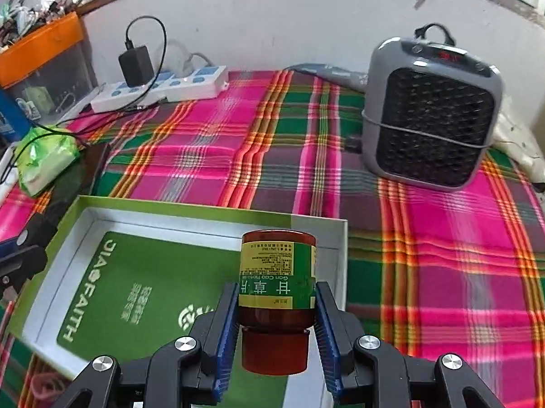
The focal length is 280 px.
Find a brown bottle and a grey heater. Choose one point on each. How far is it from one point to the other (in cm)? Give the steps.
Brown bottle: at (276, 303), depth ~ 9.6 cm
Grey heater: at (432, 99), depth ~ 16.8 cm
Offset in the image plane ~ 16.7 cm
Depth offset = 16.8 - 9.6 = 7.2 cm
Distance = sqrt(offset in the image plane**2 + depth offset**2) = sqrt(16.7**2 + 7.2**2) = 18.2 cm
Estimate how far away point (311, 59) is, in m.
0.411
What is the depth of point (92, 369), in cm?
5.8
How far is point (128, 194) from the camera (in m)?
0.258
